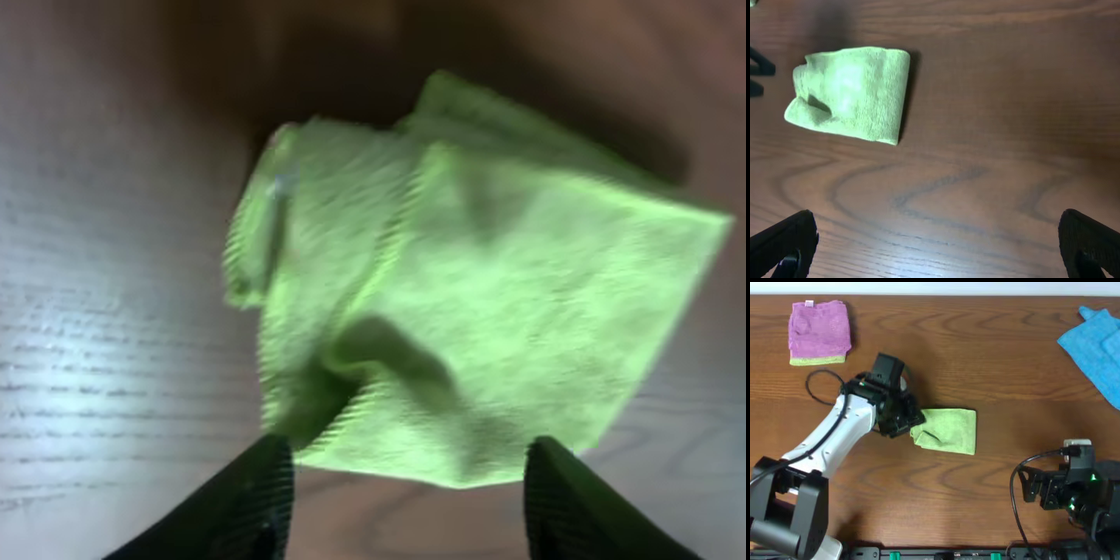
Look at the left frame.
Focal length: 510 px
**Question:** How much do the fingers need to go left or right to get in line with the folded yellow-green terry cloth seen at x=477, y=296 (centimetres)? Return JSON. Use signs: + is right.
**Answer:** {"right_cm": 2.2}

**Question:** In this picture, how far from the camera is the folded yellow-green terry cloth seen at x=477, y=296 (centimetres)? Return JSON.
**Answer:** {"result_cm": 14.3}

